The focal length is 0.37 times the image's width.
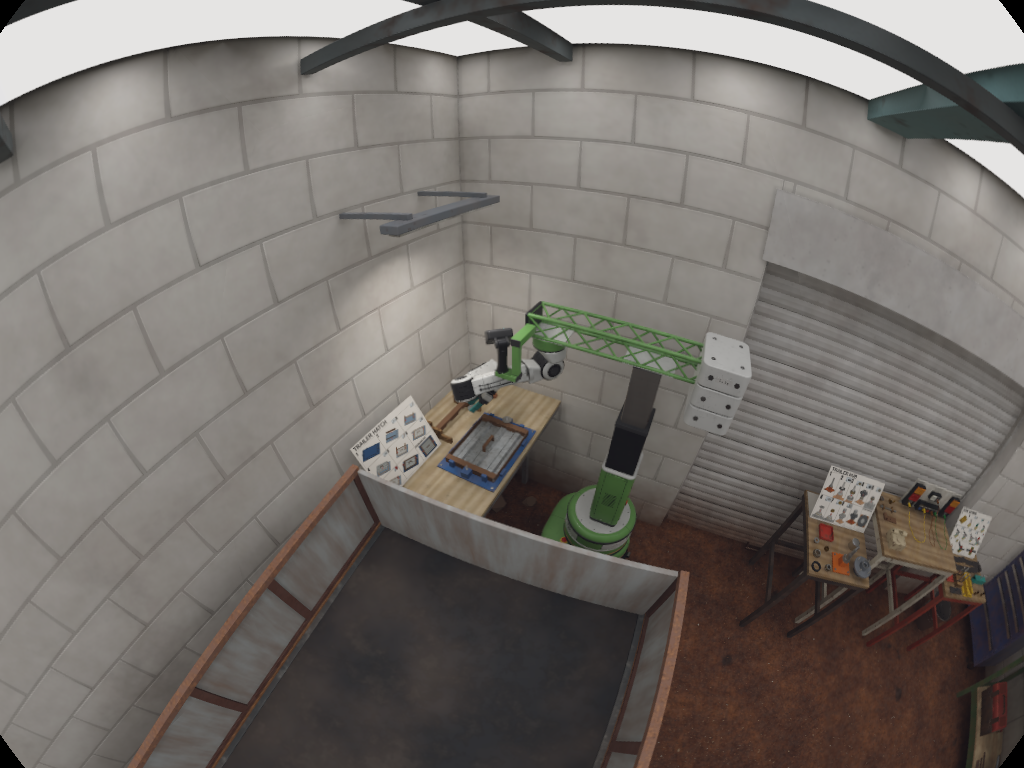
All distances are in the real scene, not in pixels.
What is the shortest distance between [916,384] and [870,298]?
71.6cm

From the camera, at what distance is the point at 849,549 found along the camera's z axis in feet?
4.123

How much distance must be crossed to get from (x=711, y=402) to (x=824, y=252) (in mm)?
812

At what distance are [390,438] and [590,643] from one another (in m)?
1.212

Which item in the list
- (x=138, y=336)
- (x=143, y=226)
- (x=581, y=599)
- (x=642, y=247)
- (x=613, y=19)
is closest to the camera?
(x=143, y=226)

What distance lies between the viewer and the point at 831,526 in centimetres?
137.3

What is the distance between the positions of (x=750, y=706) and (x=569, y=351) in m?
2.394

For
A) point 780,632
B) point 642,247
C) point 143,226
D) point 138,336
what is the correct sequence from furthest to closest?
point 780,632
point 642,247
point 138,336
point 143,226

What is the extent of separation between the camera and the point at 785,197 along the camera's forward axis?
1.037 m

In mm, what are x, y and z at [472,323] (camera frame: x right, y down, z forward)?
(-233, -357, 2183)

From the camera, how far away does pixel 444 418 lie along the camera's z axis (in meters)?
1.943

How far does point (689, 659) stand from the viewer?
5.200 feet

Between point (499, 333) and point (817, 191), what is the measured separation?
140.5 centimetres

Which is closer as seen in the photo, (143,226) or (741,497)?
(143,226)

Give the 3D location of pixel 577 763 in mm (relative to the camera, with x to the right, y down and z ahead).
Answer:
(210, 1214, 741)

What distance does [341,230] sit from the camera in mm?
1196

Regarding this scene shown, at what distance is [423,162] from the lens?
4.679 feet

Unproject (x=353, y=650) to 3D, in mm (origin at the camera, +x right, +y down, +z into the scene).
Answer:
(-584, 981, 1046)

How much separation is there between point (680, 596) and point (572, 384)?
134.3 centimetres

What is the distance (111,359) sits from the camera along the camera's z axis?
573 mm

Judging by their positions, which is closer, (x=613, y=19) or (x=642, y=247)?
(x=613, y=19)

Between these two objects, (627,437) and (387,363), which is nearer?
(627,437)

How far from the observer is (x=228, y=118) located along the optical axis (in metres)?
0.645
